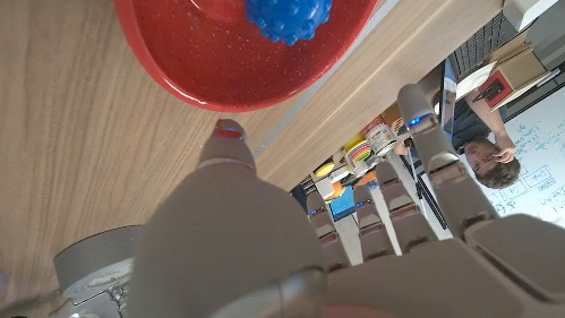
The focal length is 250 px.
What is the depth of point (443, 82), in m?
0.570
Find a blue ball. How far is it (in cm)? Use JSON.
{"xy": [287, 0], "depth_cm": 14.7}
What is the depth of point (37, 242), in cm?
31.9
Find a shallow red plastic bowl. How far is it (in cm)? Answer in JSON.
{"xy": [229, 71], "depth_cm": 20.0}
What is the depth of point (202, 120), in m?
0.282
